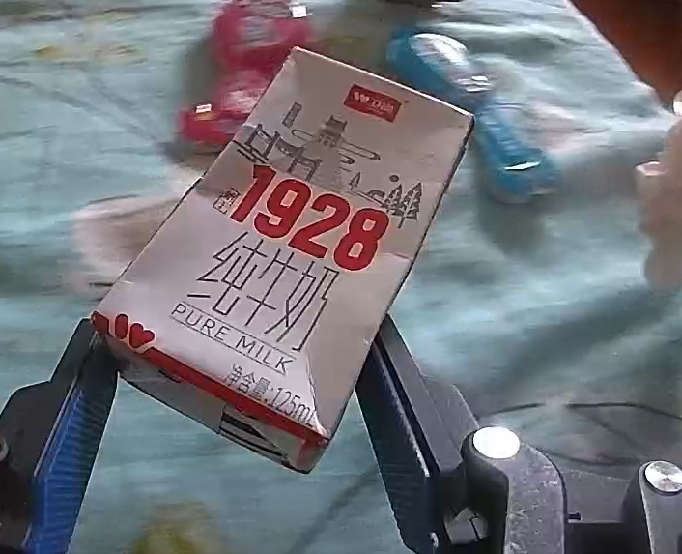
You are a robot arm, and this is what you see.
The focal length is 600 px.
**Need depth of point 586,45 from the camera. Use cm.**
33

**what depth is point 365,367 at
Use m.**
0.11

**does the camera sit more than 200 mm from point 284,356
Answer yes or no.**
No

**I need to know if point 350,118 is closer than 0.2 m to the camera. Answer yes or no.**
Yes

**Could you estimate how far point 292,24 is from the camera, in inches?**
9

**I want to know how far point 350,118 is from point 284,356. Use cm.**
6

